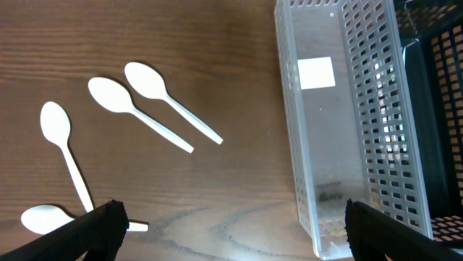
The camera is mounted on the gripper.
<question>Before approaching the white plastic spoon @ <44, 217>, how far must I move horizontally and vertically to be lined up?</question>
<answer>Left: 25.3 centimetres / down: 17.0 centimetres.</answer>
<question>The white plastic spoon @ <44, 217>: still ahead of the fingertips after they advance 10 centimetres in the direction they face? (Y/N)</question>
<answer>Y.</answer>
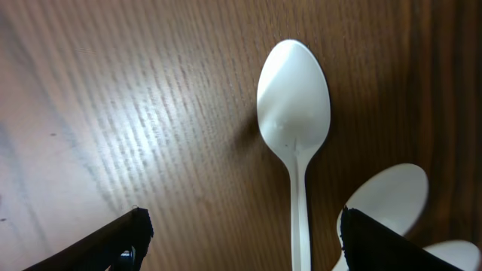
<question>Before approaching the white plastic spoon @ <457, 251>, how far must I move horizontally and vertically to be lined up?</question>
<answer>Right: 12.5 centimetres / down: 5.0 centimetres.</answer>
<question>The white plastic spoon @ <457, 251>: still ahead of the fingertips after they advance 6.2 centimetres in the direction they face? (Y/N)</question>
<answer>N.</answer>
